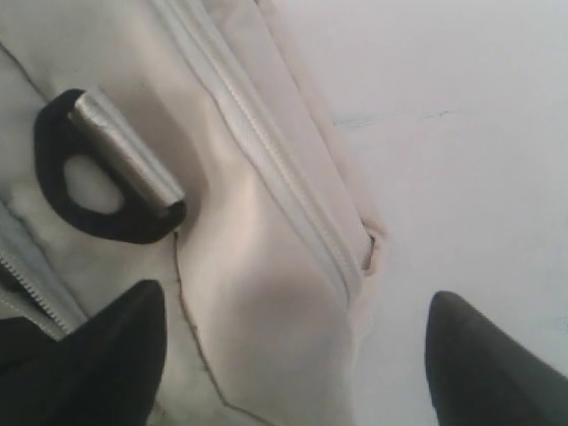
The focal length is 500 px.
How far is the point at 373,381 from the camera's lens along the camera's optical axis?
0.871 feet

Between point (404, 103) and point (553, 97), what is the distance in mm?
78

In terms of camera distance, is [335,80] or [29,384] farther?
[335,80]

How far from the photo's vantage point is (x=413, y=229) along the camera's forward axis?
27.4 centimetres

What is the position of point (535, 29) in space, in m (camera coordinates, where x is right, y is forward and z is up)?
(0.140, 0.274, 0.102)

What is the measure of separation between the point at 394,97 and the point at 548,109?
8.2 cm

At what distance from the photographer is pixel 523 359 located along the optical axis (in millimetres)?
89

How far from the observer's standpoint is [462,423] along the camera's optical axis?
0.10 metres

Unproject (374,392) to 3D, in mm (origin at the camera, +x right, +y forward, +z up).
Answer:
(47, 264, -93)

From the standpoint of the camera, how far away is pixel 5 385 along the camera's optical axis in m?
0.08

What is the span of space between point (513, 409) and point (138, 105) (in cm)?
12.5

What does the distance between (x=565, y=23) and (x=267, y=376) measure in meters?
0.26

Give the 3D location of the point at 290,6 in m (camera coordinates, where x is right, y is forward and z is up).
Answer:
(0.004, 0.322, 0.134)

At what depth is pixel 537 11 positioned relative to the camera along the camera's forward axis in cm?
27.5

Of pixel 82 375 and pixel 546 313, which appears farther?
pixel 546 313

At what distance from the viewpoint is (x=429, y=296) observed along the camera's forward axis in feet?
0.87

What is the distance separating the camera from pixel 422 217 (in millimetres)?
273

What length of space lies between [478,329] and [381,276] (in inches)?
6.86

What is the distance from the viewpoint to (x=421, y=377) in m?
0.26

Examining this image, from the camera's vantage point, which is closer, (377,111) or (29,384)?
(29,384)
